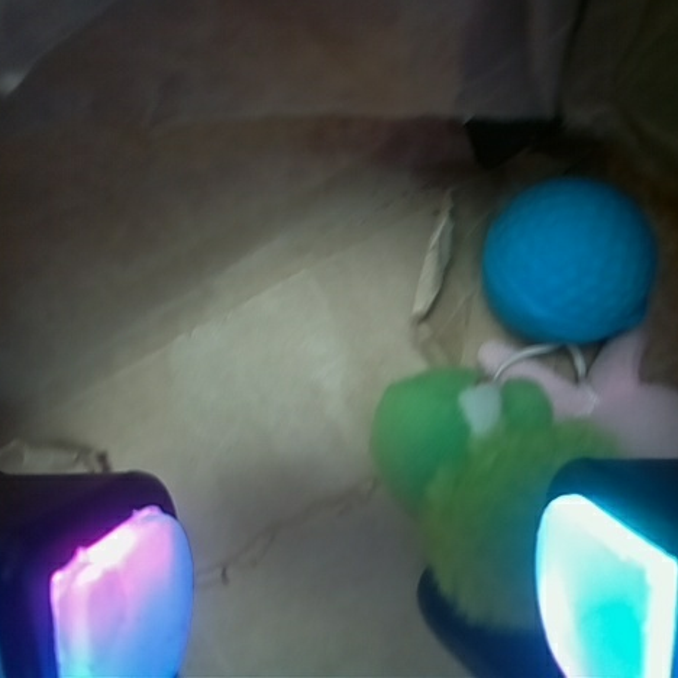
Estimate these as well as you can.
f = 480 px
<question>Suppose the blue ball gets nudged to the right in the picture; would it end up more centred?</question>
<answer>no</answer>
<question>Suppose the photo fades out column by column, beginning on the left. Is the blue ball gone before the middle of the picture?</question>
<answer>no</answer>
<question>With a dark bar growing down from the image's top, would the green plush toy stay uncovered longer than the blue ball?</question>
<answer>yes</answer>
